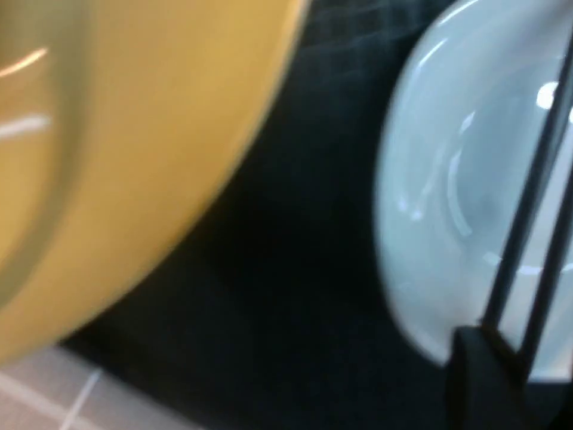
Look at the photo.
* **the plate @ x=474, y=180 depth estimate:** 197 millimetres
* **true distance the spot at x=148, y=341 to the plate @ x=474, y=180:** 142 millimetres
* **camera-to-spot at x=424, y=304 distance:** 185 millimetres
* **estimated depth of the spot at x=516, y=205:** 197 millimetres
* **the spot at x=148, y=341 camera distance:** 222 millimetres
* **viewer distance to the spot at x=364, y=217:** 207 millimetres
